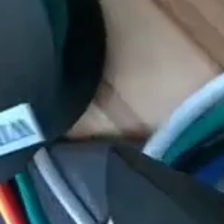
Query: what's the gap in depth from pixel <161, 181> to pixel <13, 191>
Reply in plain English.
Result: Around 6.4 cm, I think.
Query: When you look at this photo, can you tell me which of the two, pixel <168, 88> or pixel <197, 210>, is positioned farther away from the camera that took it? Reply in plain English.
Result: The farther one is pixel <168, 88>.
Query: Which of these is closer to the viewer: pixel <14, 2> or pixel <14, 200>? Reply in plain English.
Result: Pixel <14, 2>, I think.
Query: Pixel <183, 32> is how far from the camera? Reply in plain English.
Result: I'd estimate 11.6 cm.
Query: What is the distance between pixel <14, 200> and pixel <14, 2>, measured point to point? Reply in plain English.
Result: They're about 7.9 cm apart.
